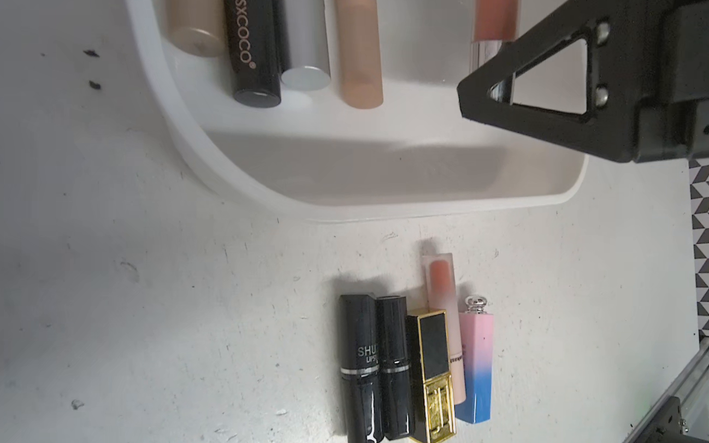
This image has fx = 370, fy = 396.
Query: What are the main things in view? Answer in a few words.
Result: Lipsticks and cosmetic tubes, a white tray, a black gripper
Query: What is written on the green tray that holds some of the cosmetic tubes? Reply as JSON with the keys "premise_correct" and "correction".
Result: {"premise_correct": false, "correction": "The tray is white, not green, and no writing is visible on it."}
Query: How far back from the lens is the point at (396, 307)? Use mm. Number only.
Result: 207
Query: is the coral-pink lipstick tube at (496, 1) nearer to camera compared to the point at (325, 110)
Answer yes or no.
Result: Yes
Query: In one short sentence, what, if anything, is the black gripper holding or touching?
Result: The gripper doesn't appear to be holding anything, though a coral-and-clear tube is partly hidden behind its finger.
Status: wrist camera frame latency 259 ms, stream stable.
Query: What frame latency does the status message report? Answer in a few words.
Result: 259 ms
